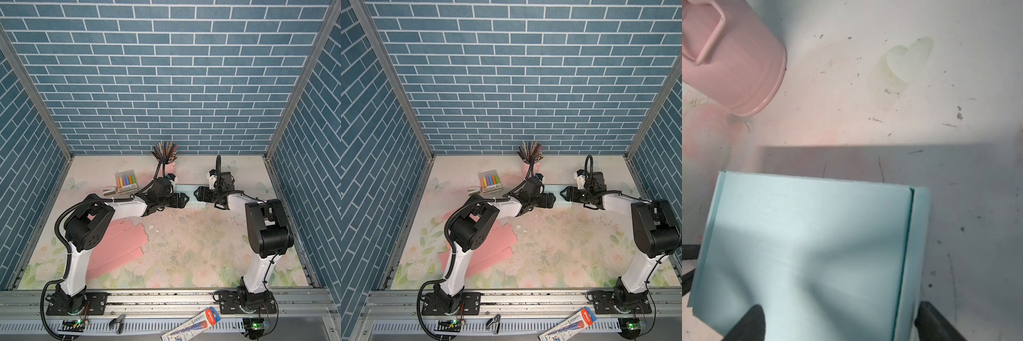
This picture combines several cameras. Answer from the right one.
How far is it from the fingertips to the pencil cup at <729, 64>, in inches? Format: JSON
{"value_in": 8}
